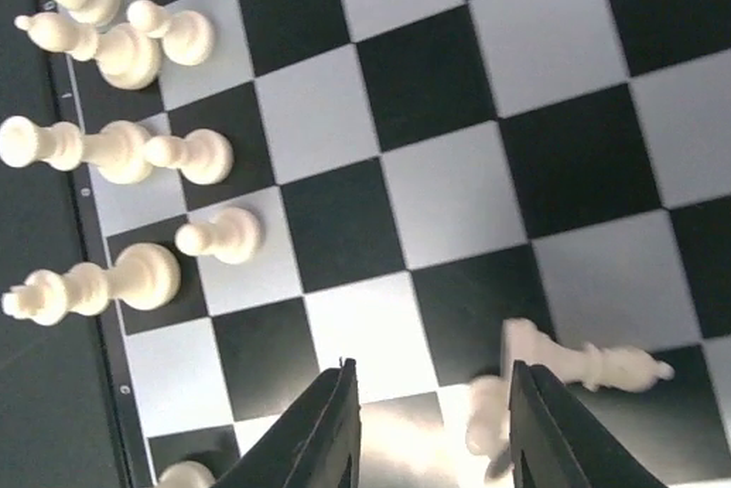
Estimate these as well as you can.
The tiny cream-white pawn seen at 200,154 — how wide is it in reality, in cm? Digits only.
1.3

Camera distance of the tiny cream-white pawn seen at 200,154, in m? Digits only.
0.152

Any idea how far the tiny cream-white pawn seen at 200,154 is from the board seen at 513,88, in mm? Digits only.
86

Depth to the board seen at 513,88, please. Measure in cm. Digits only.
13.8

